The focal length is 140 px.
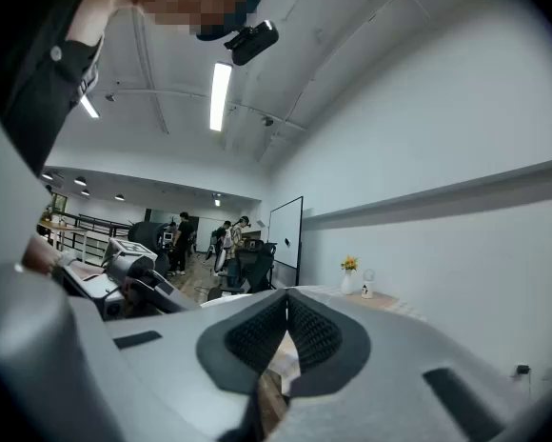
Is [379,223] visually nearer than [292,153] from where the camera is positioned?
Yes

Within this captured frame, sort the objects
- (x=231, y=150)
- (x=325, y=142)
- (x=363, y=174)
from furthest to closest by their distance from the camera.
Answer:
(x=231, y=150) → (x=325, y=142) → (x=363, y=174)

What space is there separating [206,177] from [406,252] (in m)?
3.480

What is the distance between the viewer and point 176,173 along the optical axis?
8.942 feet

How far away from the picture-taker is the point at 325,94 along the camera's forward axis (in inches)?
53.65

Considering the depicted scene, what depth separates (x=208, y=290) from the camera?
2.615 m

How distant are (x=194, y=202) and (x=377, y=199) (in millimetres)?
5294

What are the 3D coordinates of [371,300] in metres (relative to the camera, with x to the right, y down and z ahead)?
(0.638, 0.546, 0.771)

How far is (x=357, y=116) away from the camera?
1.063m

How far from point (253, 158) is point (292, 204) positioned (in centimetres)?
209.8

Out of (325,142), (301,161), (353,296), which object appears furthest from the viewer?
(301,161)

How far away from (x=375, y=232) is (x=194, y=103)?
3.068 metres

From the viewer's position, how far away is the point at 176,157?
8.911ft

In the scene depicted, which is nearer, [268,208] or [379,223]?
[379,223]

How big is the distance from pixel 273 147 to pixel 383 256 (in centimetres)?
266.2

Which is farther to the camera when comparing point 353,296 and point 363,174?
point 363,174

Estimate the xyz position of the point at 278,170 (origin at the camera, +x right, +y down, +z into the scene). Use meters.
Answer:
(0.044, -1.120, 3.026)

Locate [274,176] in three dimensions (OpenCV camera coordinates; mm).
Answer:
(-40, -1020, 3199)

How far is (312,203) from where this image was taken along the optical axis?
1.680 m

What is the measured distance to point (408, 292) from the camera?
0.654 m

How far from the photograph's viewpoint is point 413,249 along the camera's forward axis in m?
0.686

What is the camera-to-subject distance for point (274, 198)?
3.022 meters

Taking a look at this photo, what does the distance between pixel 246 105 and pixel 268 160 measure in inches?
60.78
